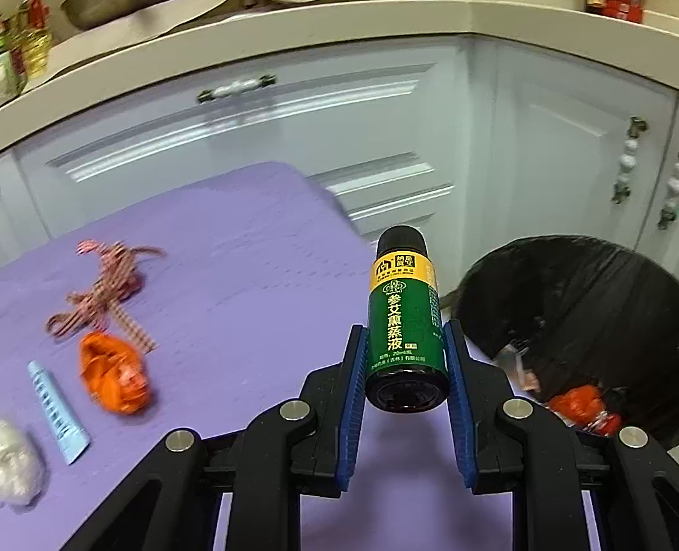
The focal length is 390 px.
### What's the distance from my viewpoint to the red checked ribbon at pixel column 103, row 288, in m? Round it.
0.26

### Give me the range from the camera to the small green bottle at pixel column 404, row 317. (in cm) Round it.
11

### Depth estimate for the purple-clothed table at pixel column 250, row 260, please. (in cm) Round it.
29

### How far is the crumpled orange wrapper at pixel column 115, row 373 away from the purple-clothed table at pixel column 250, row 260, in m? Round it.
0.14

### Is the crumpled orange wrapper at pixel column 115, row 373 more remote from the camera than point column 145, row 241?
no

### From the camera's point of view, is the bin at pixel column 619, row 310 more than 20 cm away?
yes

